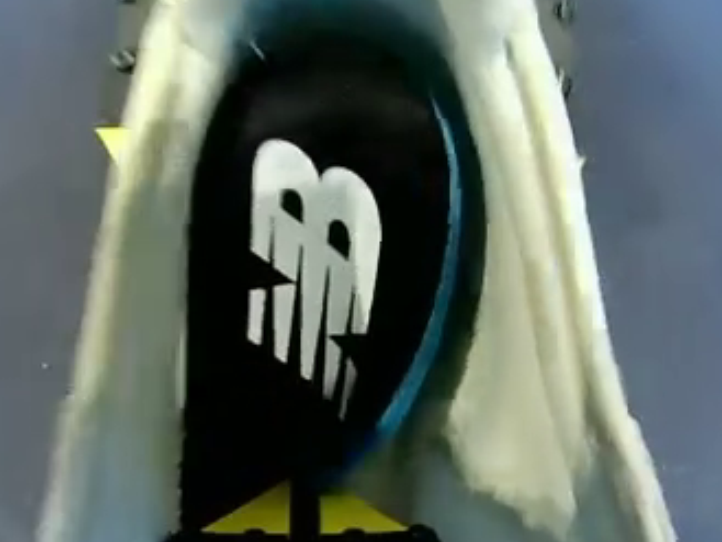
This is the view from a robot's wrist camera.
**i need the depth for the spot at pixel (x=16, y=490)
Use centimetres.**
It's about 12.2 cm away.

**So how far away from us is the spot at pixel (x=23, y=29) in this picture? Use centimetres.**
About 15.0 cm from the camera.

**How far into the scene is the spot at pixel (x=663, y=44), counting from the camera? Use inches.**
It's roughly 7.1 in from the lens.

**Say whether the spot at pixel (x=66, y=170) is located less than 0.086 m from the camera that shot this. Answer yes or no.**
No.

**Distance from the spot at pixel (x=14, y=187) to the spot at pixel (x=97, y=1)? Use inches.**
Close to 3.6 in.

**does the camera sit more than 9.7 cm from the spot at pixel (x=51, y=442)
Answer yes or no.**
Yes.

